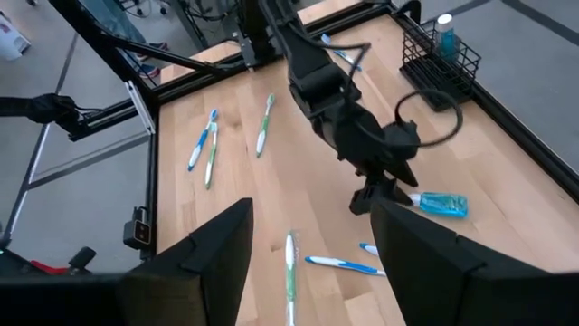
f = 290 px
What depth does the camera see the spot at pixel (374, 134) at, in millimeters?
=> 368 millimeters
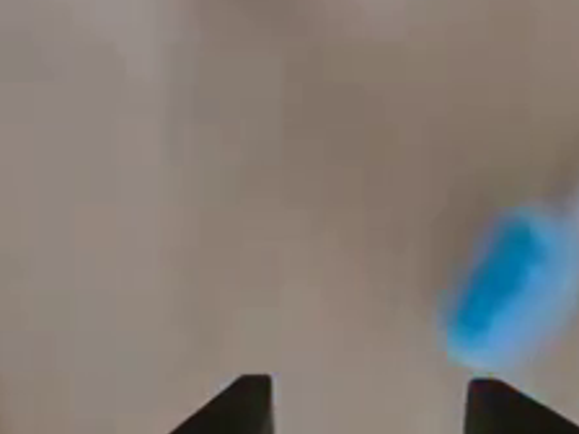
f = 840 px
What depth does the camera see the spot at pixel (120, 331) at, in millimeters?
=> 184 millimeters
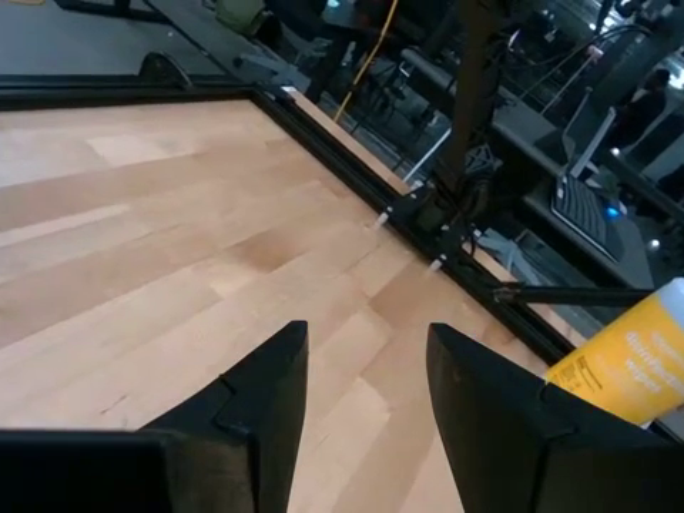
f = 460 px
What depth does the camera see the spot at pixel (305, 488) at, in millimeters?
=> 339 millimeters
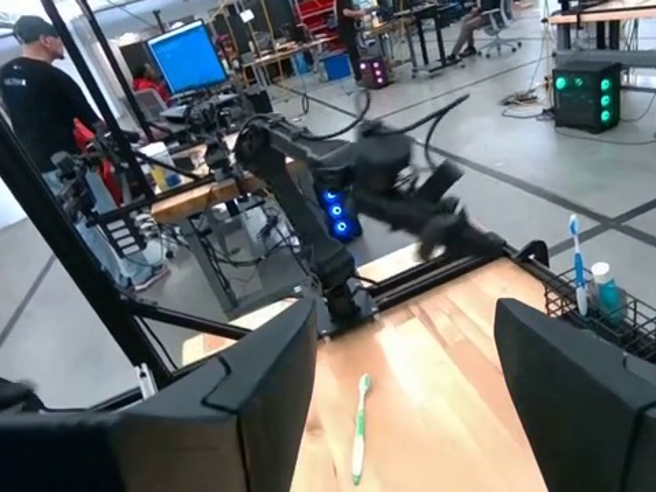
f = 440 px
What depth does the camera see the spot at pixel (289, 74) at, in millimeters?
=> 6481 millimeters
